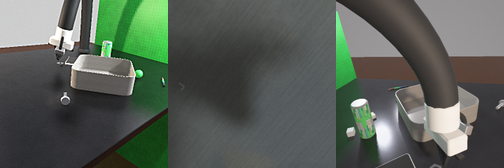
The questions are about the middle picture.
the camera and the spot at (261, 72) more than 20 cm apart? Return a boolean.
false

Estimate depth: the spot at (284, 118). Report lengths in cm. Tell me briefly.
That's 10.6 cm.

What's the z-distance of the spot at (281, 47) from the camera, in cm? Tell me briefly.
I'd say 9.8 cm.

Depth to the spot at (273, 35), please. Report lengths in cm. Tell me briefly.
It's 9.6 cm away.

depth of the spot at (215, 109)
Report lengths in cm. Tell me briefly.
It's about 10.1 cm away.

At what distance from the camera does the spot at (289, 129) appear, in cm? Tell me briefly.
It's roughly 10.8 cm from the lens.

